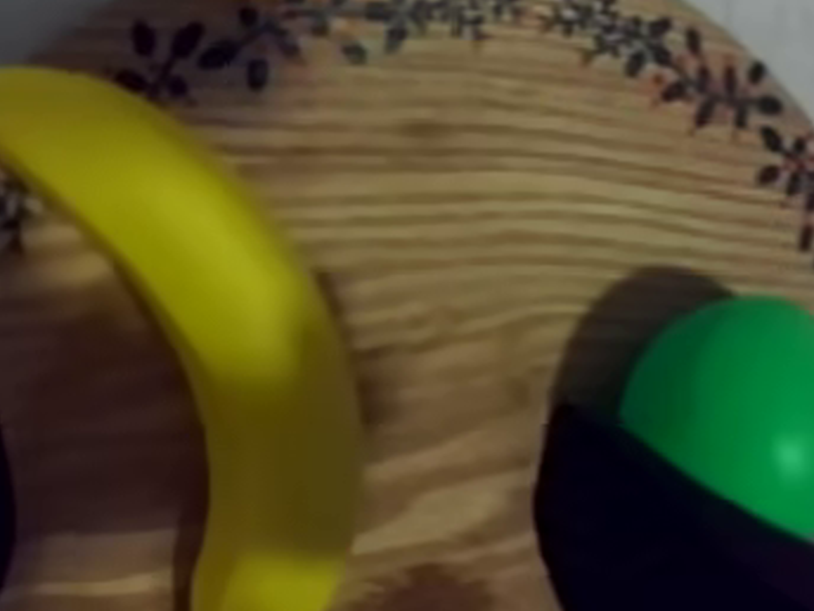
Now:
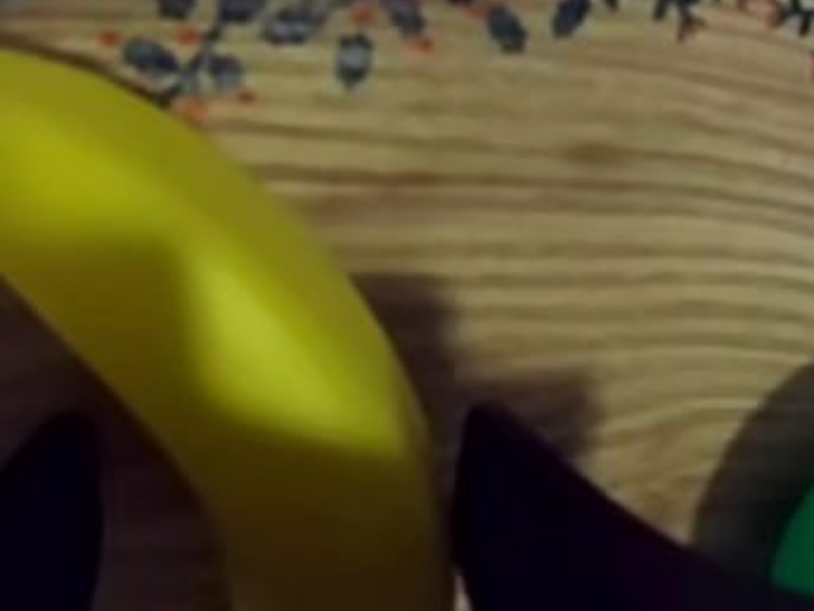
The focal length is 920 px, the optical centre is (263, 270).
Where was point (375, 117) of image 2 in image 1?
[274, 110]
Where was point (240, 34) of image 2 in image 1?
[184, 63]
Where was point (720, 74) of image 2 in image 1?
[509, 70]
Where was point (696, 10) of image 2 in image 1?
[484, 27]
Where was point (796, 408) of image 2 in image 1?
[619, 312]
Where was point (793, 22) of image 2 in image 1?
[558, 28]
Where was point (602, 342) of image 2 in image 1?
[450, 261]
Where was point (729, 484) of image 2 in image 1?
[576, 374]
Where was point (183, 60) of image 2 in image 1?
[151, 80]
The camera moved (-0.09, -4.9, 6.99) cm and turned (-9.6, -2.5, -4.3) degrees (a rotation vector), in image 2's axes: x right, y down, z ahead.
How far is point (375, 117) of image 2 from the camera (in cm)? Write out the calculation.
In image 1: (274, 110)
Lens distortion: small
Corrected for the turn = (274, 110) rotated by (9.6, 2.5, 4.3) degrees = (334, -53)
Shift in y = -53 − 117 = -170 px
Pixels from centre = -53 − 270 = -323 px
Depth = (focal length × move down − pixels from centre × move ahead) ÷ shift = (920 × (-4.9) − (-323) × 6.99) ÷ (-170) = (-4508 − (-2257.77)) ÷ (-170) = -2250.23 ÷ (-170) = 13.2 cm
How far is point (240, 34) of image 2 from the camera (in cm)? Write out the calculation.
In image 1: (184, 63)
Lens distortion: small
Corrected for the turn = (184, 63) rotated by (9.6, 2.5, 4.3) degrees = (244, -110)
Shift in y = -110 − 34 = -144 px
Pixels from centre = -110 − 270 = -380 px
Depth = (focal length × move down − pixels from centre × move ahead) ÷ shift = (920 × (-4.9) − (-380) × 6.99) ÷ (-144) = (-4508 − (-2656.2)) ÷ (-144) = -1851.8 ÷ (-144) = 12.9 cm
